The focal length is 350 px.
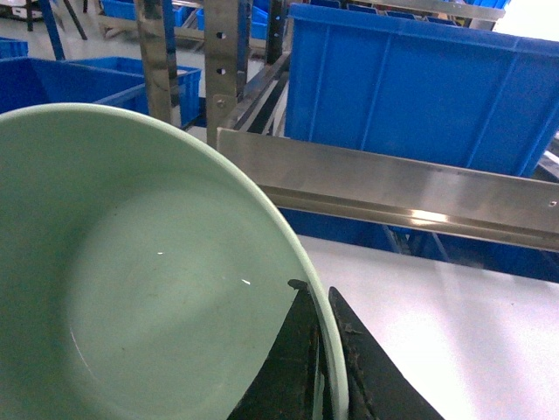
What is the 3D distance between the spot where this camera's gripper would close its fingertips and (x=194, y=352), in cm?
4.8

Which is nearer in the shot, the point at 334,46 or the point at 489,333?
the point at 334,46

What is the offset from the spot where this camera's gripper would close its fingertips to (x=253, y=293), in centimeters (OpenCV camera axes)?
(-1.9, 0.1, 0.8)

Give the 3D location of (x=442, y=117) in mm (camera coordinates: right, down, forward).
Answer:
(191, -122, 426)

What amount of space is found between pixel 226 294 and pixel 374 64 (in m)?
0.37

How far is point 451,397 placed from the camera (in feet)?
1.34

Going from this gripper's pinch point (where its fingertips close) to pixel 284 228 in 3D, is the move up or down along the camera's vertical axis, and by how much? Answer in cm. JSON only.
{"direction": "up", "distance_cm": 2.0}

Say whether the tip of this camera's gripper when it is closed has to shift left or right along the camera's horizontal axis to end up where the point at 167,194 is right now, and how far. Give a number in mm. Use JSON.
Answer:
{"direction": "left", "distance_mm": 46}

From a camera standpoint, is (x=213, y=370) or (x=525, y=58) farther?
(x=525, y=58)

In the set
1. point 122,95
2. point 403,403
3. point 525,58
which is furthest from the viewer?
point 122,95

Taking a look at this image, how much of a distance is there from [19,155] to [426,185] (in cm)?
45.9

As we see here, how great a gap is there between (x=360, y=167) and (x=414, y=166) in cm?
6.9

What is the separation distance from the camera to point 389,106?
0.43 m

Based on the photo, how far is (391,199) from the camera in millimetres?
484

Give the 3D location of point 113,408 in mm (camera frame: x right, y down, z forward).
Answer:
(-58, 64, 115)

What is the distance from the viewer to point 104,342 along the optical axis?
0.12m

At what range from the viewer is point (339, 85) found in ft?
1.38

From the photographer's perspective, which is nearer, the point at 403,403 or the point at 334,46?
the point at 403,403

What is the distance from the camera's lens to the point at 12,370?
0.360ft

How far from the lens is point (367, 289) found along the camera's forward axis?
0.52 m

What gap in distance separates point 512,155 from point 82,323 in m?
0.50

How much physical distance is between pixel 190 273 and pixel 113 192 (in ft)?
0.12

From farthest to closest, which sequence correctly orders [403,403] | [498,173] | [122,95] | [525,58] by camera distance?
[122,95]
[498,173]
[525,58]
[403,403]

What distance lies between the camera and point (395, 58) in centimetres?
39.4

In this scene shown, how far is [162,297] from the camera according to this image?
0.383 feet

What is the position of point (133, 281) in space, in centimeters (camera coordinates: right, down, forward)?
(-5.2, 2.2, 11.8)

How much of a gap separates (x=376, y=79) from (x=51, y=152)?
39.3cm
